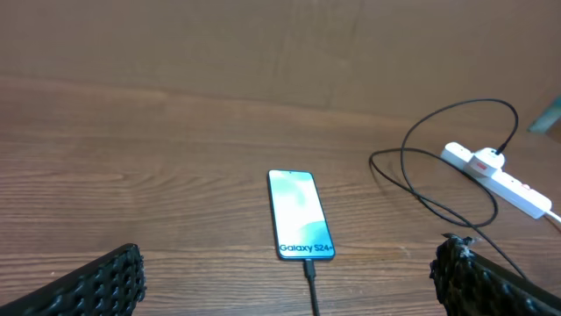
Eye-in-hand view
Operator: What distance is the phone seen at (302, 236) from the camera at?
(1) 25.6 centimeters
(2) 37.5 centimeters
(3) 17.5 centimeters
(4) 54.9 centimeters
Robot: (2) 37.5 centimeters
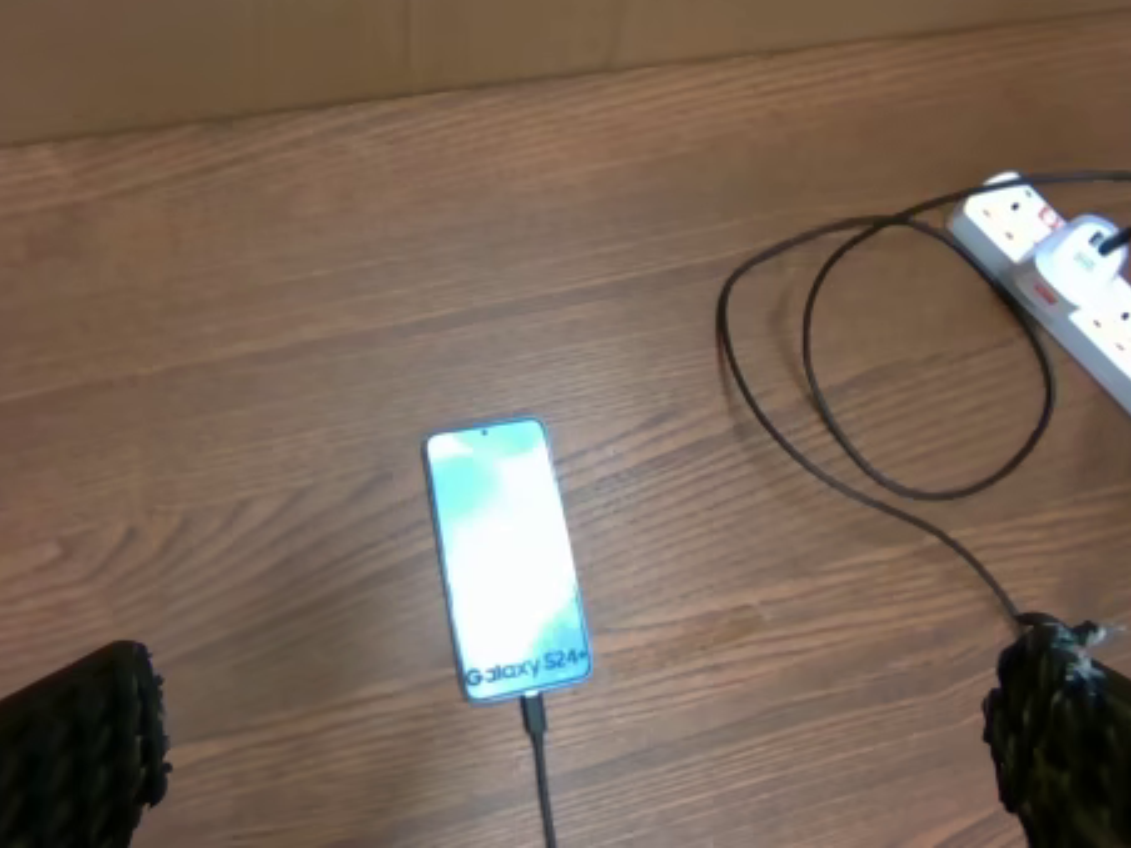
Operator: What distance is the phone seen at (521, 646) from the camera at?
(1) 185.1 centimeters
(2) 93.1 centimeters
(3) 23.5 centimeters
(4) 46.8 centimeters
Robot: (4) 46.8 centimeters
